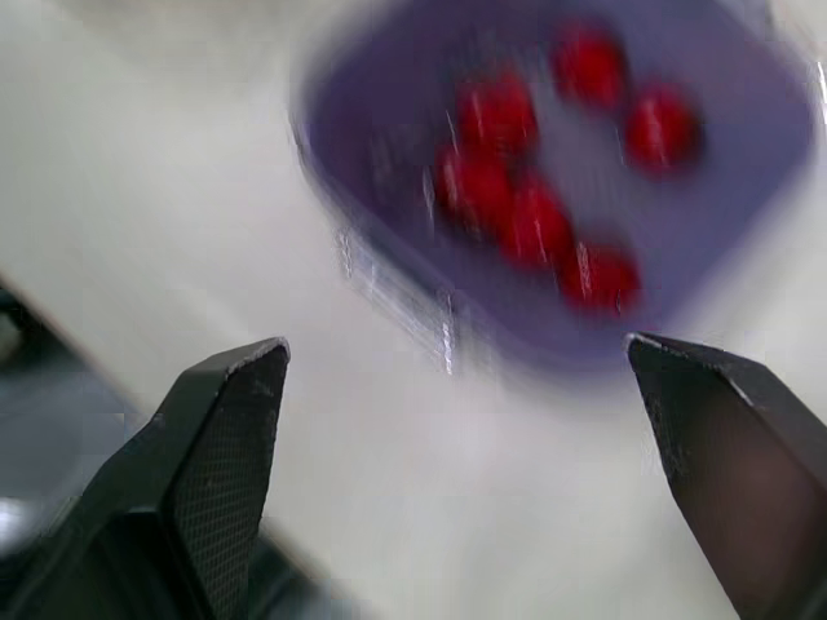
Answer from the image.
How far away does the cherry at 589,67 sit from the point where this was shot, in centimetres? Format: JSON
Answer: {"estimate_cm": 20}
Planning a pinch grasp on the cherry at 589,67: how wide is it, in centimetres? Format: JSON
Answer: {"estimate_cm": 3}
